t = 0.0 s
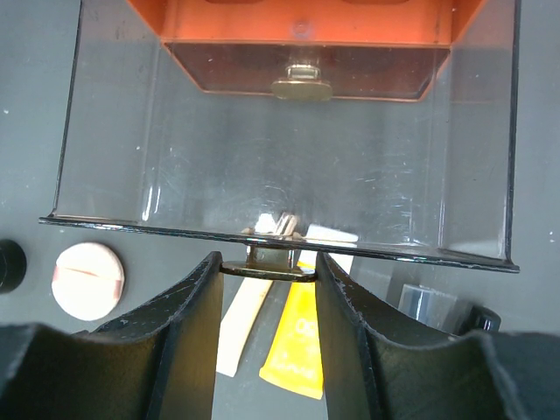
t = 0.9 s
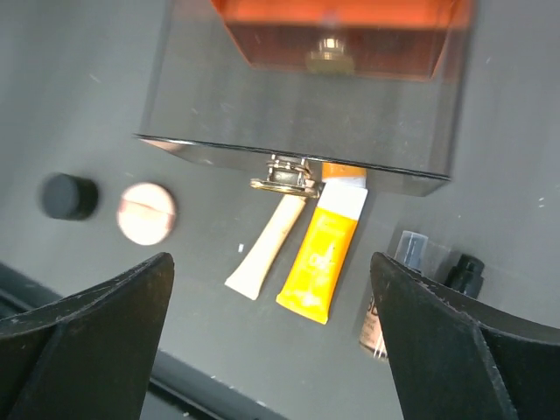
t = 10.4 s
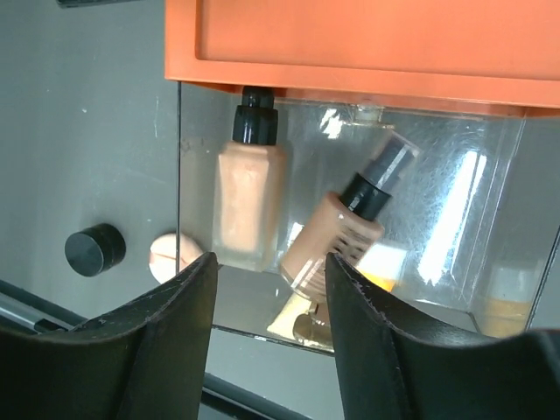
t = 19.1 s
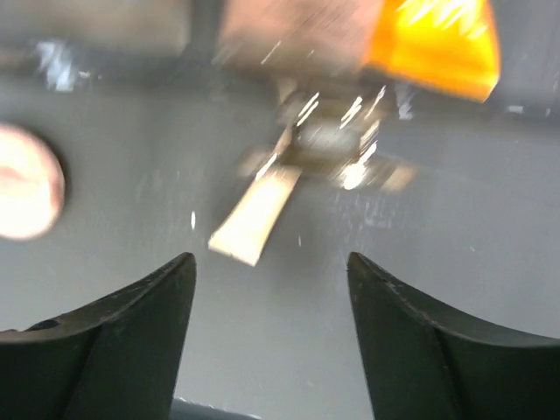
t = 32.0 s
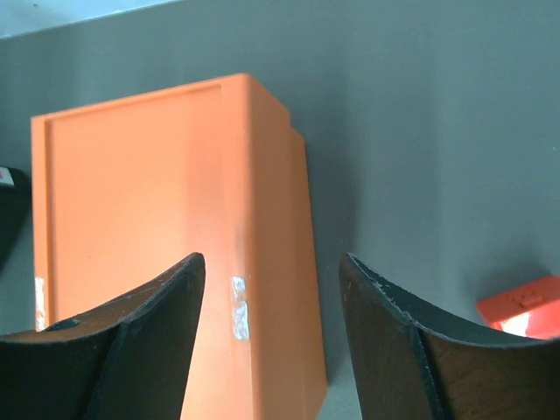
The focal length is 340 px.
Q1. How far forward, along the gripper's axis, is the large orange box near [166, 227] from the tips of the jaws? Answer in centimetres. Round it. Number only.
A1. 4

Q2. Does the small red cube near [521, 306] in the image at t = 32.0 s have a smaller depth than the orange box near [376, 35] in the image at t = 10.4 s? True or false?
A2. False

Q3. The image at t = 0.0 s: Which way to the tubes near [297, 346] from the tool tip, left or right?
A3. right

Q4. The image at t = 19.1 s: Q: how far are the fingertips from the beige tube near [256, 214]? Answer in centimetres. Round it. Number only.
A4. 5

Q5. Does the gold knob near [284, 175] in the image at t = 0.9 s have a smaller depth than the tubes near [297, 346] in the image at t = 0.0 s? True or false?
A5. True

